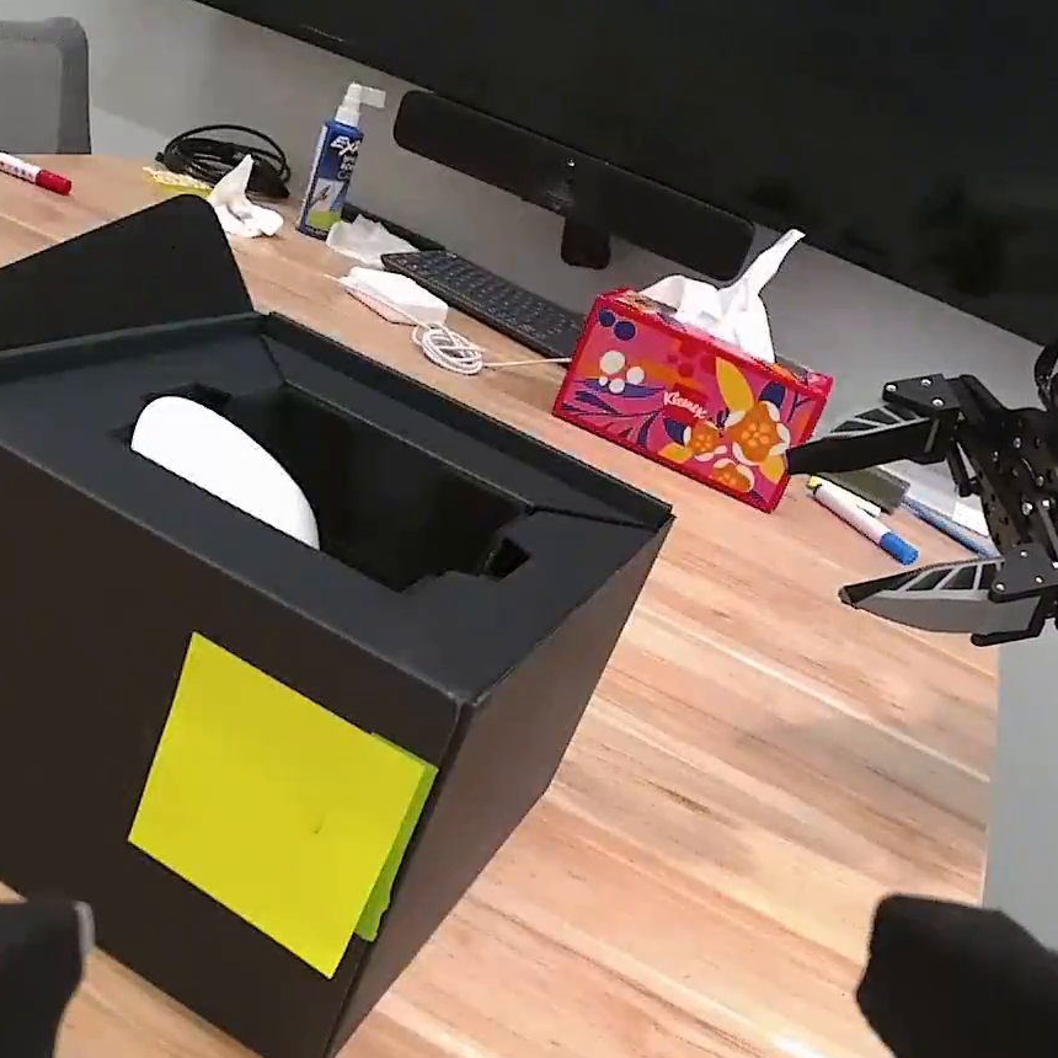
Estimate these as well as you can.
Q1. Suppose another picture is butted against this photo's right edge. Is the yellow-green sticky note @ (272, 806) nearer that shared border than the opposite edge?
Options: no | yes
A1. no

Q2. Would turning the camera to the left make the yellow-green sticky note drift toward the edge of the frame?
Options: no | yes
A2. no

